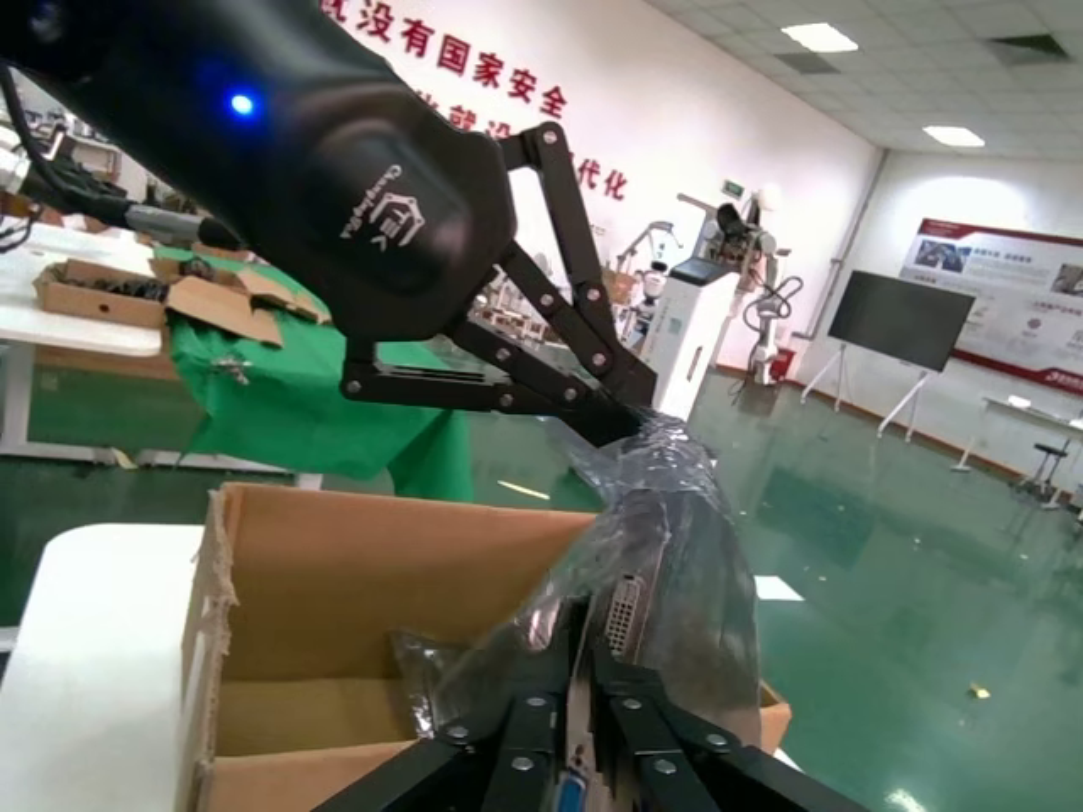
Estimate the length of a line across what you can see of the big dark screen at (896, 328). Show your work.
Real span ≈ 71.5 cm
Edge pixels: (887, 356), (912, 282)
Apparent span = √((912 - 887)² + (356 - 282)²) = 78 px
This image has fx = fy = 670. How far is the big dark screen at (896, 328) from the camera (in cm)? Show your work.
Distance from the camera = focal length × real span / apparent span = 670 × 71.5 / 78 = 614.2 cm
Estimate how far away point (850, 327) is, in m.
6.518
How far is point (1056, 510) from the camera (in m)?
5.365
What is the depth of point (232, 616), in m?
0.476
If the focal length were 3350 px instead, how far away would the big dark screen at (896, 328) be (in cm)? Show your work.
Distance from the camera = focal length × real span / apparent span = 3350 × 71.5 / 78 = 3070.8 cm
